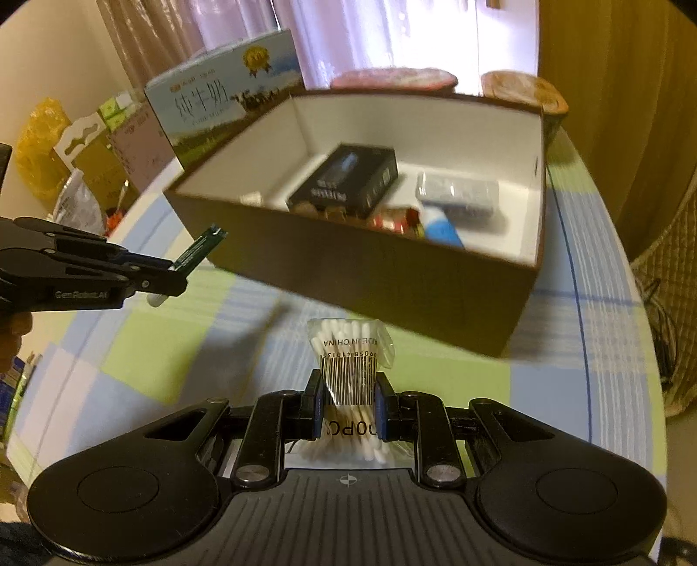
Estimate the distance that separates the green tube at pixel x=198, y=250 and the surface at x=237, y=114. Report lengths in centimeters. about 41.6 cm
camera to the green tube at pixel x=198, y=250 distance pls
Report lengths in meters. about 0.232 m
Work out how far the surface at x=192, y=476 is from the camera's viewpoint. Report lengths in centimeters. about 5.2 cm
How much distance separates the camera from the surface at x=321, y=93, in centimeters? about 37.7 cm
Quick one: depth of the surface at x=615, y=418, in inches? about 7.4 in
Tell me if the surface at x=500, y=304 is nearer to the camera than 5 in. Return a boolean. false
